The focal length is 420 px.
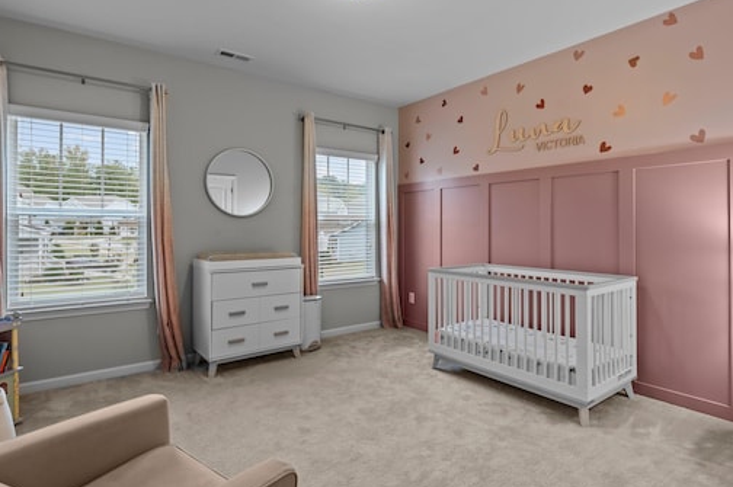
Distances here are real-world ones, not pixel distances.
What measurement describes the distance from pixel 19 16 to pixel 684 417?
4.91m

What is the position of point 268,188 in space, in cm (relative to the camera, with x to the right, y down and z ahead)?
(-91, -52, 399)

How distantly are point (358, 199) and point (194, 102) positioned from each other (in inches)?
74.5

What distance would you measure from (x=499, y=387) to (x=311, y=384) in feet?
4.40

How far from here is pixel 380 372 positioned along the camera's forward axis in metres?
3.33

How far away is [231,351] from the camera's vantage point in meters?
3.40

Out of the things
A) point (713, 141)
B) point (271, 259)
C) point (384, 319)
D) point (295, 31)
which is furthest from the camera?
point (384, 319)

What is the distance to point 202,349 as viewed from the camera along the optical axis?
11.2 ft

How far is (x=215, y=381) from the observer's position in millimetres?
3225

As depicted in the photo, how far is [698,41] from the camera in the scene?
246 centimetres

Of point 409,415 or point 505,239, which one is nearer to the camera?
point 409,415

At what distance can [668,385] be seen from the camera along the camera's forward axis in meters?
2.72

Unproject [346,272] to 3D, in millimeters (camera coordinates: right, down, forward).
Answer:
(-206, 307, 4613)

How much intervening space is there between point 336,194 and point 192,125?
60.8 inches

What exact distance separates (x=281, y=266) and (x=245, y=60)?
5.74ft

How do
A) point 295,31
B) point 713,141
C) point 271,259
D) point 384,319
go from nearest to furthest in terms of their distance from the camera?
point 713,141 < point 295,31 < point 271,259 < point 384,319

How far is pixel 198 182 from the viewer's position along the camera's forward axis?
143 inches

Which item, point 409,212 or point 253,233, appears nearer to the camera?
point 253,233

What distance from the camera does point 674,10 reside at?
2.55 metres

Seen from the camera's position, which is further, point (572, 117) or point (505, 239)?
point (505, 239)

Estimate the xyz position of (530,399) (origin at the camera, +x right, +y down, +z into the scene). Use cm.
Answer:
(108, 102, 281)

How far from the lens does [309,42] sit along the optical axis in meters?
3.15

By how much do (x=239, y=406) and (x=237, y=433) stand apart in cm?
37
